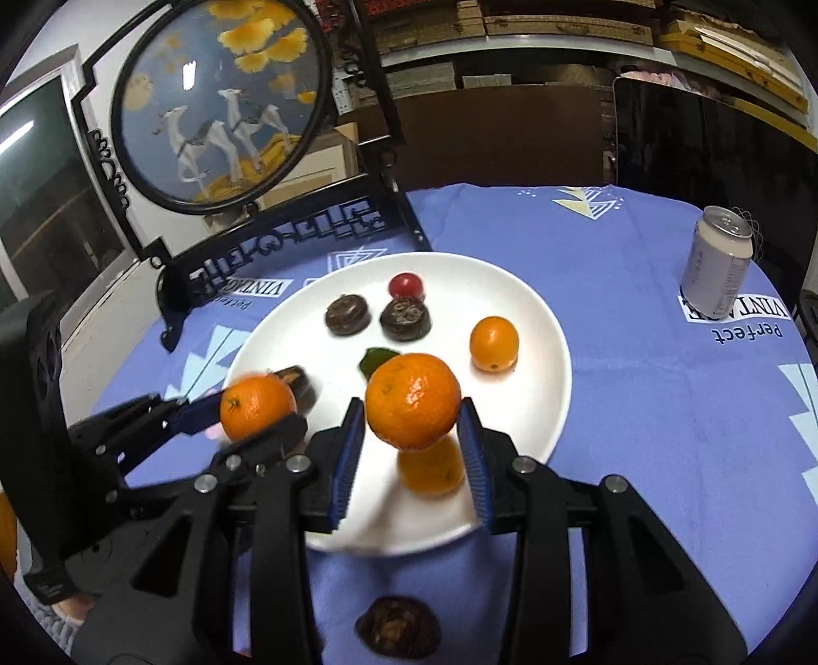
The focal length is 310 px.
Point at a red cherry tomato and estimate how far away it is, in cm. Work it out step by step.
Position in the image: (404, 285)
Edges: (389, 284), (422, 287)
Span in pixels = √((422 - 389)² + (287 - 284)²) = 33 px
Physical span ≈ 2.9 cm
Distance = focal length × physical span / span in pixels = 310 × 2.9 / 33 = 27.2 cm
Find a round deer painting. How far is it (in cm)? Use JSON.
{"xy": [217, 93], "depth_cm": 23.4}
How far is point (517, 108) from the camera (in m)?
0.747
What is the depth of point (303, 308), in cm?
28.9
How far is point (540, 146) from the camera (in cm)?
79.8
